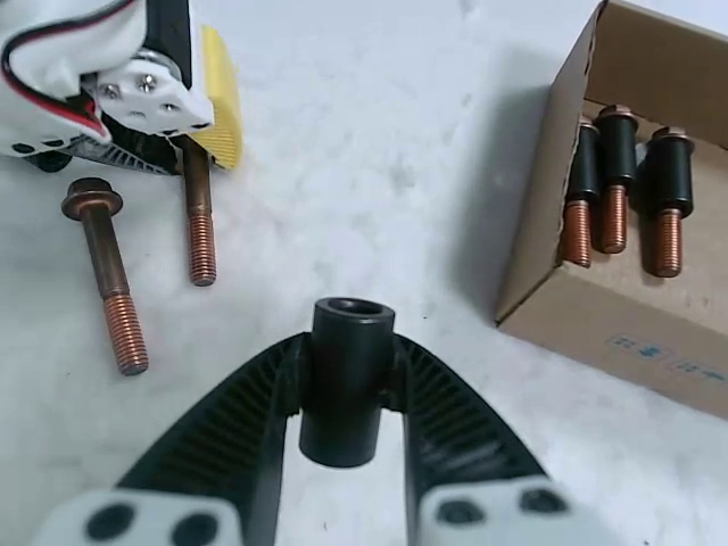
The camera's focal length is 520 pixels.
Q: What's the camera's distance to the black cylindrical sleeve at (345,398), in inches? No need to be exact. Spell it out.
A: five inches
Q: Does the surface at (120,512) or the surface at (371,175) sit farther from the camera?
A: the surface at (371,175)
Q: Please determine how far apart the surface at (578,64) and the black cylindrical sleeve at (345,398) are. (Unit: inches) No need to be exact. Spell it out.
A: six inches
